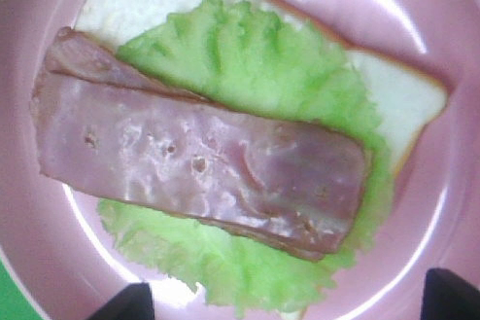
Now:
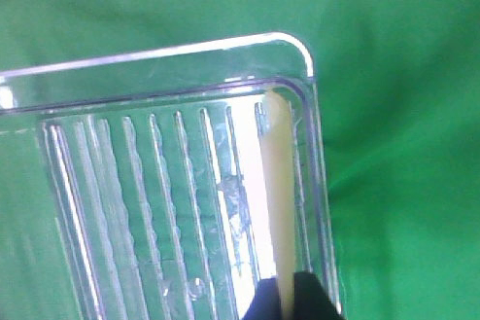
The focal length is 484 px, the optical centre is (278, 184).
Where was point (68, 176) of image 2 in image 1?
out of view
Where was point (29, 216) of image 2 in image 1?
out of view
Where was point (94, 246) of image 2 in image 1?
out of view
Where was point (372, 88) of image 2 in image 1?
out of view
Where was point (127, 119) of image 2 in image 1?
out of view
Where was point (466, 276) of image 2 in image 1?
out of view
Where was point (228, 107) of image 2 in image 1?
out of view
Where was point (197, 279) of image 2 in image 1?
out of view
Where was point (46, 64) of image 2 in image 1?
out of view
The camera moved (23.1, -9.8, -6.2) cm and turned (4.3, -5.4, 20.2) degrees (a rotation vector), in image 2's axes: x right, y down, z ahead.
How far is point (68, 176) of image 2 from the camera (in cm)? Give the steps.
Match in image 1: out of view, so can't triangulate
Depth by eye ≈ 21.7 cm
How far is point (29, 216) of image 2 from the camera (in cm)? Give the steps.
Match in image 1: out of view, so can't triangulate
Depth by eye ≈ 22.5 cm
